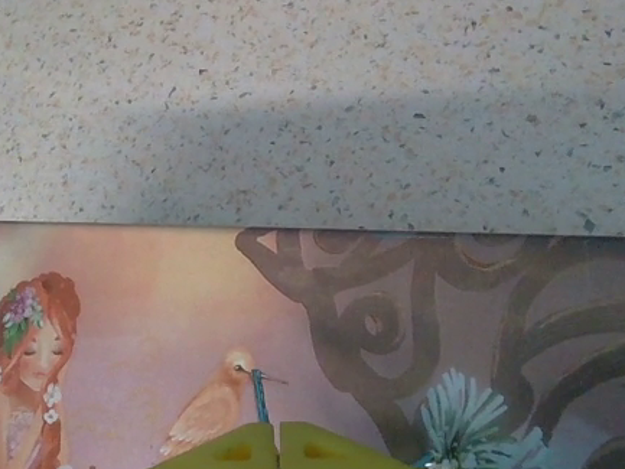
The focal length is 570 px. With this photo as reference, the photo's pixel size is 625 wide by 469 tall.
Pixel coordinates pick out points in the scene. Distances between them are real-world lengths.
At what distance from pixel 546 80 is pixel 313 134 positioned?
88 millimetres

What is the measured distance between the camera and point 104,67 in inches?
11.72

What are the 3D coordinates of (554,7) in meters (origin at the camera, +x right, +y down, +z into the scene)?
(0.087, -0.082, 0.210)

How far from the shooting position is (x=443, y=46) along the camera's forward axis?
0.732ft

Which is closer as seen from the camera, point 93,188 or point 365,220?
point 365,220

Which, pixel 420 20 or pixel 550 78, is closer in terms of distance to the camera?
pixel 550 78

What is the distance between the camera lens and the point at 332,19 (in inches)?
9.72

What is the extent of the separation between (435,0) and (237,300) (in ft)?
0.517

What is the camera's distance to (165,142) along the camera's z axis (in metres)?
0.266

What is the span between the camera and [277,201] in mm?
233

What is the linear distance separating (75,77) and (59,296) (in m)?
0.190

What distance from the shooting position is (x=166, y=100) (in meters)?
0.273

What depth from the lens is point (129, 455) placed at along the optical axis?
5.26 inches

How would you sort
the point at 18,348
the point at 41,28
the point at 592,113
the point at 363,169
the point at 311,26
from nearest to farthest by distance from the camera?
the point at 18,348, the point at 592,113, the point at 363,169, the point at 311,26, the point at 41,28

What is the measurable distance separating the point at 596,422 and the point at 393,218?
11.5cm

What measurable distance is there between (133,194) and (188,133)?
39 millimetres

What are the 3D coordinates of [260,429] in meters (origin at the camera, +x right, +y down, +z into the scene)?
(-0.008, 0.030, 0.086)

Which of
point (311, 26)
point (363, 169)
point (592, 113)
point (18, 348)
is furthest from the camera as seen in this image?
point (311, 26)

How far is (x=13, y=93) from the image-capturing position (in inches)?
12.76

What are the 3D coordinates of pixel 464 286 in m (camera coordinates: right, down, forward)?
(0.032, 0.011, 0.121)

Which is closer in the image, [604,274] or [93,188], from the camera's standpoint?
[604,274]

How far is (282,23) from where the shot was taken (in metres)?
0.258

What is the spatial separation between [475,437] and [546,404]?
15mm
